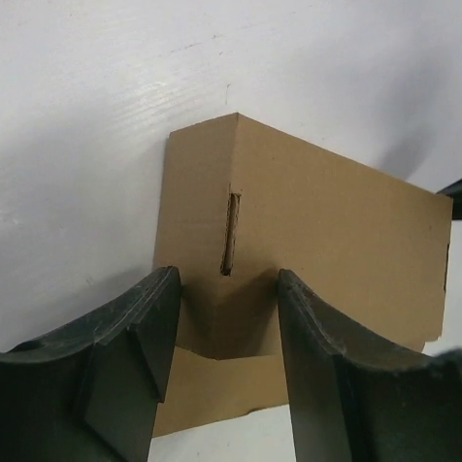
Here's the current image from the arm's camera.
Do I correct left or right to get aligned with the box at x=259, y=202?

right

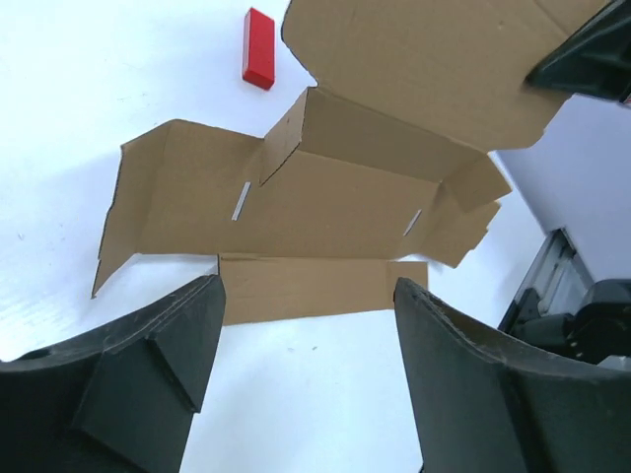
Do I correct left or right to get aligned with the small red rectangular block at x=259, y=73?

left

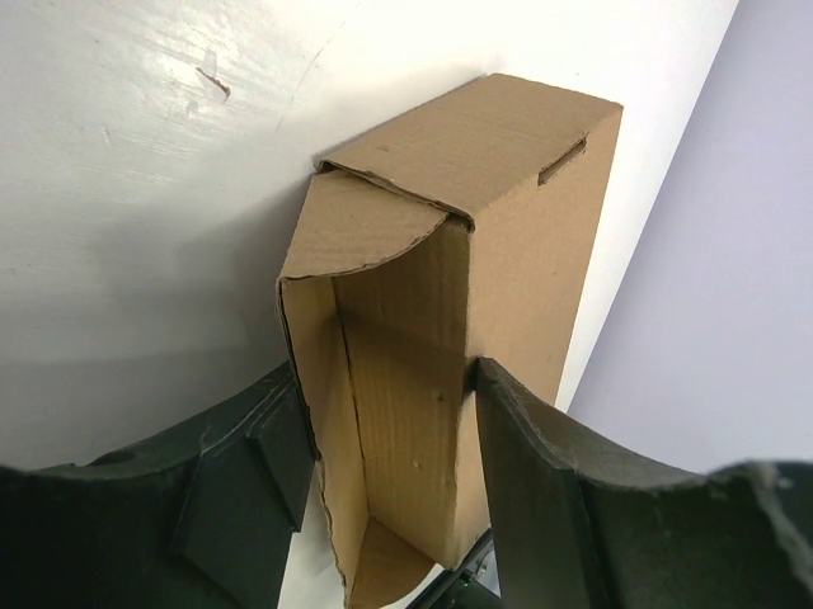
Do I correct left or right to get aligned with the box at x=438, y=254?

right

